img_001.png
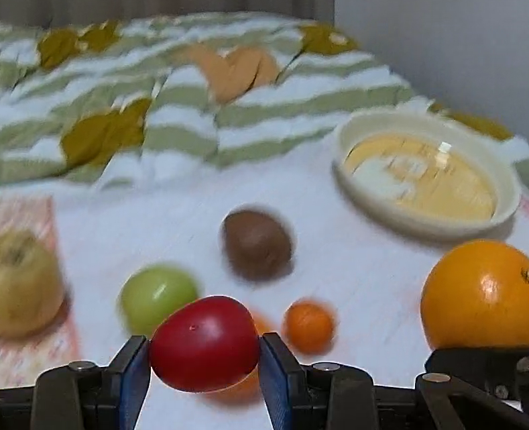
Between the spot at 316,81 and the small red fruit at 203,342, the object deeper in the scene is the spot at 316,81.
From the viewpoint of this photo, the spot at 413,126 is 55.3 centimeters away.
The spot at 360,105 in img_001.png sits 100.0 centimeters from the camera.
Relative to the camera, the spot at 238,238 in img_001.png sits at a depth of 36.6 centimeters.
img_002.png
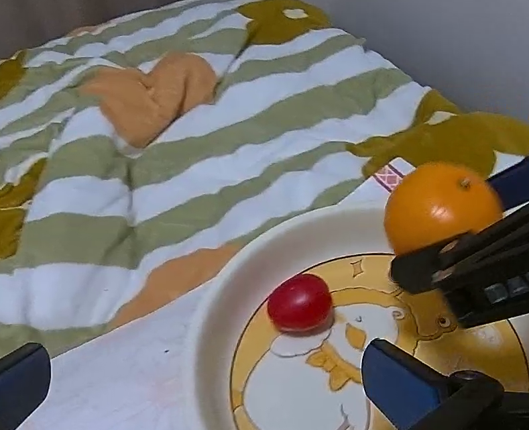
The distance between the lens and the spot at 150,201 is 64.9 centimeters.
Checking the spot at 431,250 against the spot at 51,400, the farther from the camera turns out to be the spot at 51,400.
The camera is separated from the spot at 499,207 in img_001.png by 46.5 centimeters.
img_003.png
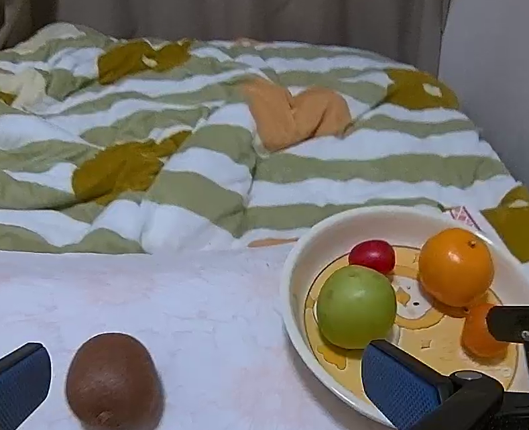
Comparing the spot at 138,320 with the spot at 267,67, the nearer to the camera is the spot at 138,320.
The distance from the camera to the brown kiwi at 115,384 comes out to 25.0 centimeters.
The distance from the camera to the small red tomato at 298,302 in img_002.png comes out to 25.9 centimeters.
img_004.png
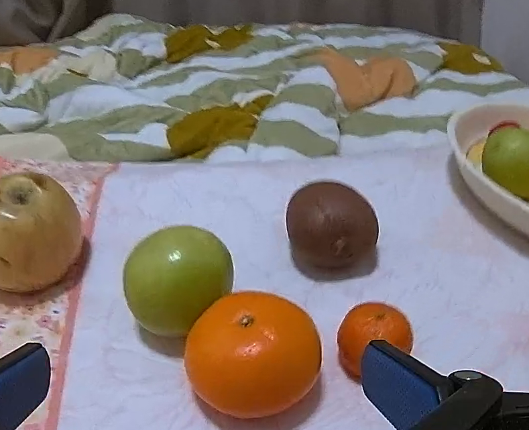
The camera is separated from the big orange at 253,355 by 19.3 centimeters.
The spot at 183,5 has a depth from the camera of 138.0 centimeters.
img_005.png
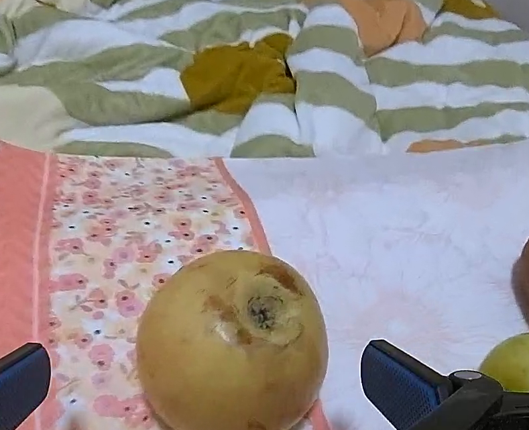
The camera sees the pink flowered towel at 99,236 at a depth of 24.4 centimeters.
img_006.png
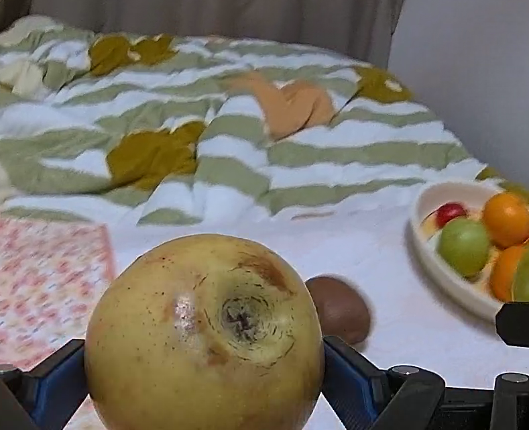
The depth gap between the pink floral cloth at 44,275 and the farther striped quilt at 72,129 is 45.9 centimeters.
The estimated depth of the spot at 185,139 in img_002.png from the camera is 73.2 centimeters.
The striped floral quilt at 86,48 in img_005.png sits 67.7 centimeters from the camera.
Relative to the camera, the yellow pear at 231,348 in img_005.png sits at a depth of 15.0 centimeters.
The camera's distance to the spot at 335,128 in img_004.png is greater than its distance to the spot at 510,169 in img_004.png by 48.7 centimeters.
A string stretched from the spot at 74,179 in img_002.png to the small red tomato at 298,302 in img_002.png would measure 44.0 centimeters.
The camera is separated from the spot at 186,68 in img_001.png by 95.6 centimeters.
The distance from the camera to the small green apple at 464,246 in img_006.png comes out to 41.5 centimeters.
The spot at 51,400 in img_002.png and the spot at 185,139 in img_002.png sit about 52.5 centimeters from each other.
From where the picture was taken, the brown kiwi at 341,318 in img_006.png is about 33.3 centimeters away.
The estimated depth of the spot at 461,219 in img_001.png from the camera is 45.8 centimeters.
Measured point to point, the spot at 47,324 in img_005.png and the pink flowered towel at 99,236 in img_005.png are 5.6 centimeters apart.
